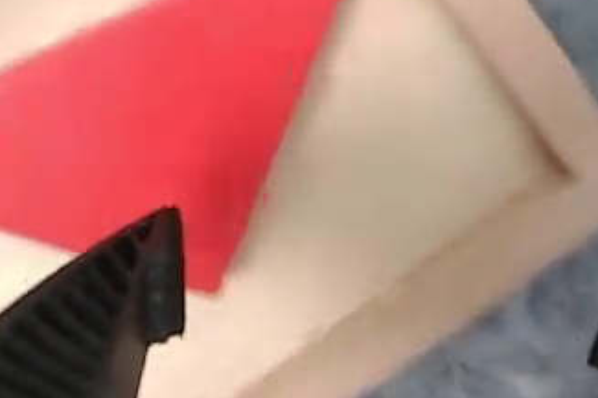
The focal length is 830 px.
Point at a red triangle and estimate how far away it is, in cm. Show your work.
Location: (162, 105)
Edge pixels: (91, 27), (210, 291)
Size in pixels = sqrt((210 - 91)^2 + (291 - 27)^2) = 290 px
Actual size: about 5.1 cm
Distance from the camera = focal length * actual size / size in pixels = 830 * 5.1 / 290 = 14.6 cm
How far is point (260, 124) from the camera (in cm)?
13.9
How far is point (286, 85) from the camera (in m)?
0.137
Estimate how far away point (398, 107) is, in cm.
14.1
